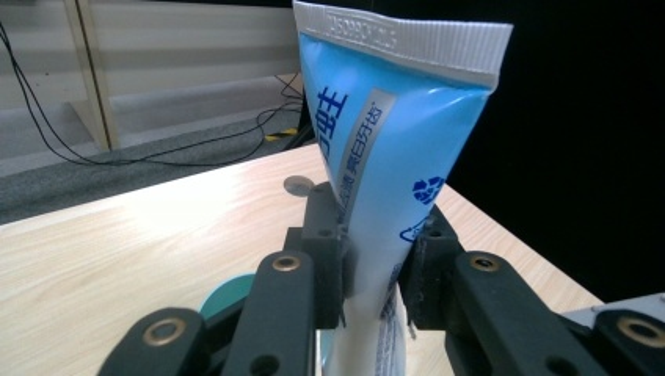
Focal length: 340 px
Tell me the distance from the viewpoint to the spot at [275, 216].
The camera is 46.1 cm from the spot at [275, 216].
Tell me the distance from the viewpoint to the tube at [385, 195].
The camera is 7.5 cm from the tube at [385, 195].
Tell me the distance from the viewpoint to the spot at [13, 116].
The camera is 139.2 cm from the spot at [13, 116].
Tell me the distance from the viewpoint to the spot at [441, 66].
The camera is 6.3 cm from the spot at [441, 66].
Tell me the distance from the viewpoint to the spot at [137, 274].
The camera is 35.4 cm from the spot at [137, 274].
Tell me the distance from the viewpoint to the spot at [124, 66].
The camera is 126.6 cm from the spot at [124, 66].
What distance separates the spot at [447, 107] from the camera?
Looks like 6.3 cm.
